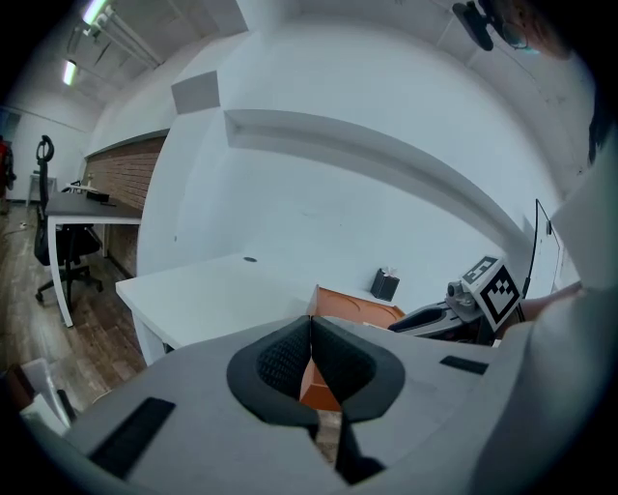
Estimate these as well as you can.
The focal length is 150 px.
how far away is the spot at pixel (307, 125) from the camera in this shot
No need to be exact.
~0.54 metres

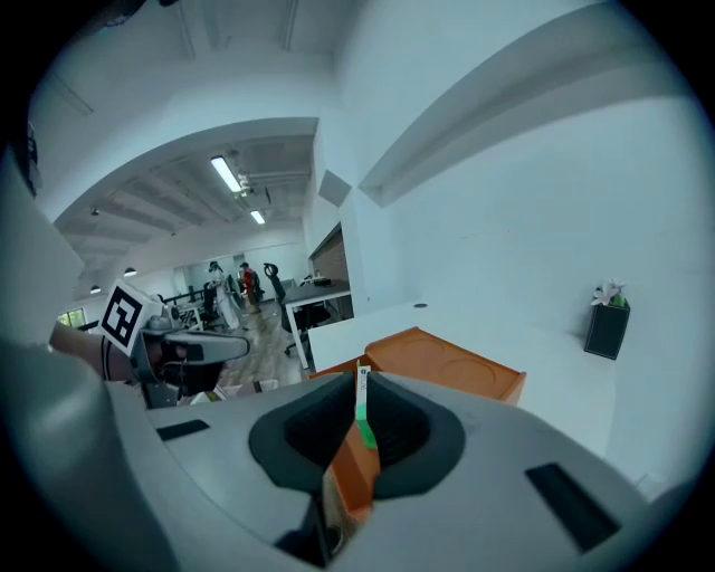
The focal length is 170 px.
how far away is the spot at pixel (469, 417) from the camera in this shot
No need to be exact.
~0.05 metres

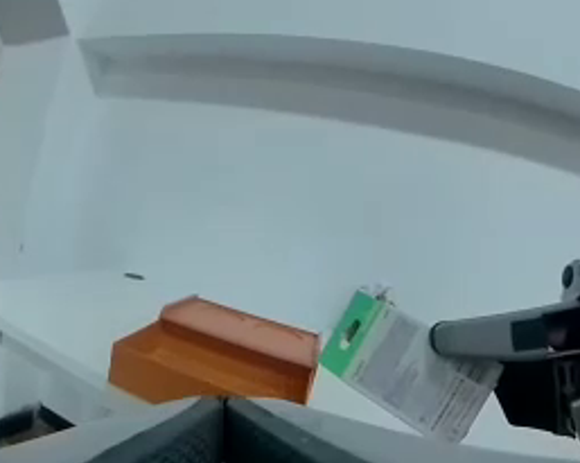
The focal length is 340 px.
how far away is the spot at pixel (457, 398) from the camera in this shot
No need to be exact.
~0.23 metres

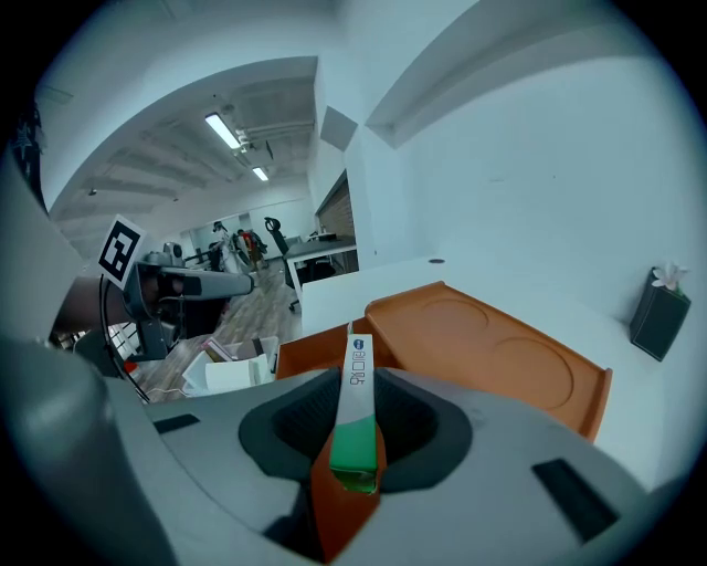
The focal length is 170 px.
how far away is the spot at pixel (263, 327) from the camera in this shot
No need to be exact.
~1.60 metres

